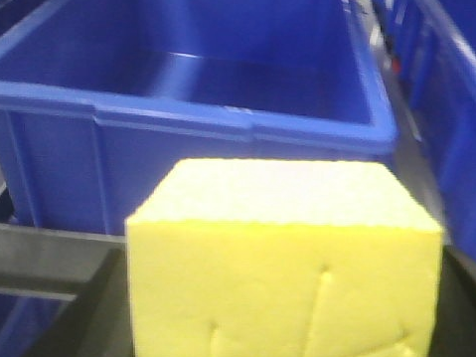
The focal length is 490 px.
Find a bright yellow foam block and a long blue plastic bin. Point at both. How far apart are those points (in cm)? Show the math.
Bright yellow foam block: pixel (284, 276), depth ≈ 7.4 cm
Long blue plastic bin: pixel (172, 56), depth ≈ 73.0 cm
Difference across the image ≈ 22.3 cm
Depth difference = 73.0 - 7.4 = 65.6 cm
Straight-line distance = √(difference across the image² + depth difference²) = √(22.3² + 65.6²) = 69.3 cm
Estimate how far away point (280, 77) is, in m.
0.813
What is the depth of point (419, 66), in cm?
71.6
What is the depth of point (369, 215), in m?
0.080
